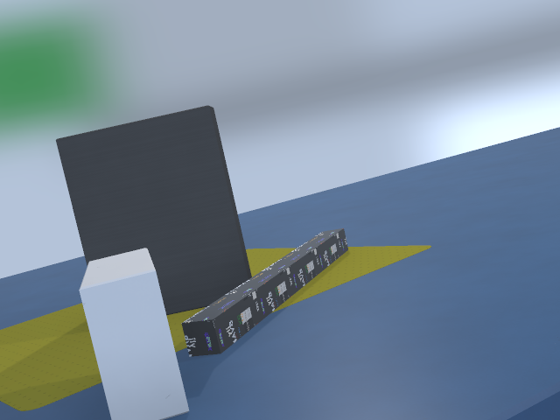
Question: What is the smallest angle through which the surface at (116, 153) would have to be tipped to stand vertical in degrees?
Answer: 0

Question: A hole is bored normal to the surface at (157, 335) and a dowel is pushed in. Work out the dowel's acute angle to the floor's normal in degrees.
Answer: 90

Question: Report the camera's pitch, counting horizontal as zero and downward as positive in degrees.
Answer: 6

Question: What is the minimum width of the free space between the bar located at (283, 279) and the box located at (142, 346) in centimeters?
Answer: 0.8

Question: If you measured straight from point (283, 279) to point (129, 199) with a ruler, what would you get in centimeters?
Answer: 12.2

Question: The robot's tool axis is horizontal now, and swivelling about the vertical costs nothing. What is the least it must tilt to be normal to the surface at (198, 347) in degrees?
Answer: 0

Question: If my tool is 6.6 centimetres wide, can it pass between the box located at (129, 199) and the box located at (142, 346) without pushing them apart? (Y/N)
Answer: Y

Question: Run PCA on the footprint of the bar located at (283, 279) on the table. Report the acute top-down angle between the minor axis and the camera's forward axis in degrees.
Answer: 68

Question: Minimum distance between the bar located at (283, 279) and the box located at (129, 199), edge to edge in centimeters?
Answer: 1.5

